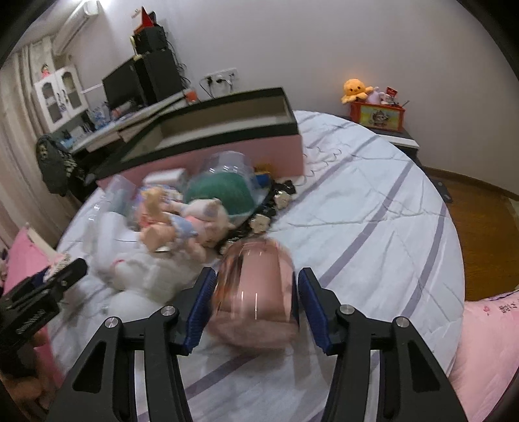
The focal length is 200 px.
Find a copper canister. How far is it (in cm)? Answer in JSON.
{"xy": [256, 292], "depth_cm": 8.7}
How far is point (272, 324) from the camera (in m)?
0.081
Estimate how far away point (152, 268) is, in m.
0.104
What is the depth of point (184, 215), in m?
0.145
